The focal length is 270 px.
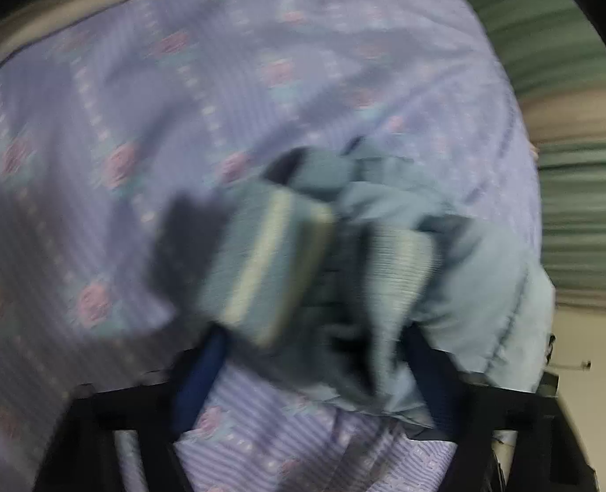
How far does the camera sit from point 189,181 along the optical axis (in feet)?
0.382

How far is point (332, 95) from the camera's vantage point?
15.9 cm

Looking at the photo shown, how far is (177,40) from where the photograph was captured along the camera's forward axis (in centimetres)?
10.5

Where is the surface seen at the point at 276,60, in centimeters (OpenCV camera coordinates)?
(-1.7, -11.3, 13.8)

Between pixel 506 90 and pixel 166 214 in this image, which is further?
pixel 506 90

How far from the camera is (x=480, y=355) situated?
0.366ft

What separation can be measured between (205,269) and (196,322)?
1.02 inches

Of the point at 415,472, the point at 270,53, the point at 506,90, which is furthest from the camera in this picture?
the point at 506,90

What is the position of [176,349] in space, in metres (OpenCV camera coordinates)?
(-0.061, 0.049, 0.113)

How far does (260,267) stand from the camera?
3.48 inches

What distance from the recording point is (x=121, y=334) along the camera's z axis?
0.099 m

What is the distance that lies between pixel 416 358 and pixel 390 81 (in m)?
0.206

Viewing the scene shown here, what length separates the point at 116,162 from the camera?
0.319ft

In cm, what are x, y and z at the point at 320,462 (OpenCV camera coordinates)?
(1.2, 16.0, 15.5)

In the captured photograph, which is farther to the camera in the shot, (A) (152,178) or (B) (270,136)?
(B) (270,136)

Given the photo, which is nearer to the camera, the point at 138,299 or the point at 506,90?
the point at 138,299

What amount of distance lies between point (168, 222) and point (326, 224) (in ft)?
0.234

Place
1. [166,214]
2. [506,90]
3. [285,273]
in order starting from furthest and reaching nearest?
[506,90] → [166,214] → [285,273]

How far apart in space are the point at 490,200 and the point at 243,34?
35.5cm

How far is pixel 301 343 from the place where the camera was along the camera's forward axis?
10.0 centimetres

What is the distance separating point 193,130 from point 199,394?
113 millimetres

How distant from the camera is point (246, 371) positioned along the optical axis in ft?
0.430

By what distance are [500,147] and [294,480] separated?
0.542m
